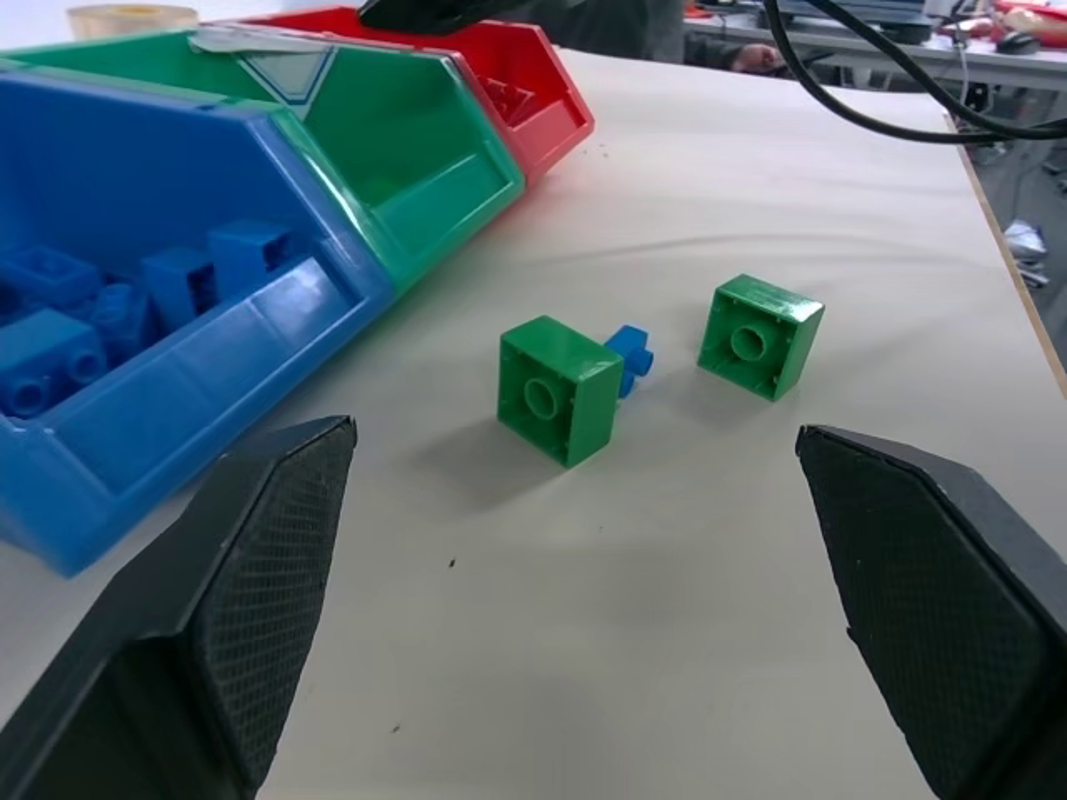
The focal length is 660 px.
Looking through the camera, the green block at 561,379 is about 7in away.
The estimated depth of the blue block at 250,249 from the camera is 7in.
